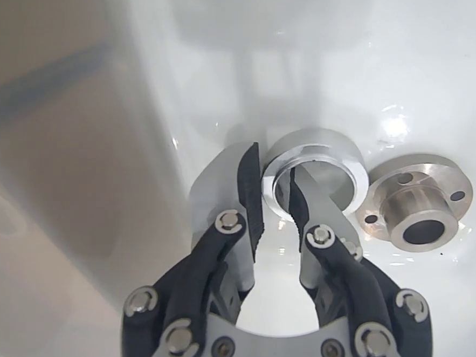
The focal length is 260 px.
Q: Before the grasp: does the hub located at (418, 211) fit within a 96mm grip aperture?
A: Yes
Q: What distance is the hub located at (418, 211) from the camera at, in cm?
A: 11.0cm
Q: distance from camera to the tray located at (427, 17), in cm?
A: 8.4cm
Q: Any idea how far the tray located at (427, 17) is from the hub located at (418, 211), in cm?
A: 7.4cm
